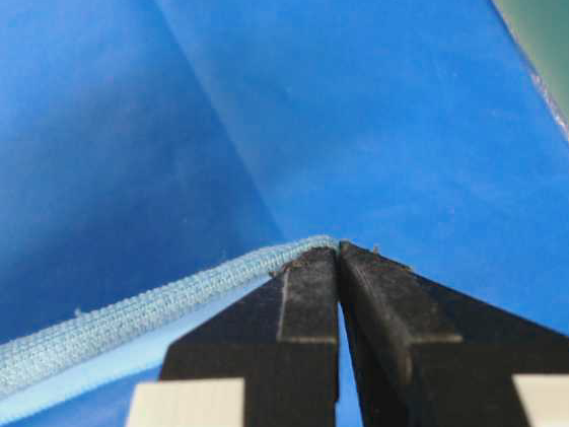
Input: So which is further, pixel (551,377) or pixel (225,252)?
Output: Pixel (225,252), I'd say.
Input: So is pixel (132,272) further from the camera than 0.8 m, would you say? True or false?
Output: False.
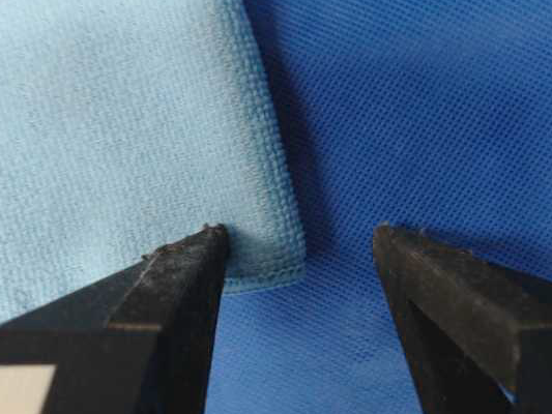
Input: So is pixel (113,16) further from the camera than 0.4 m, would you say? True or false?
Output: False.
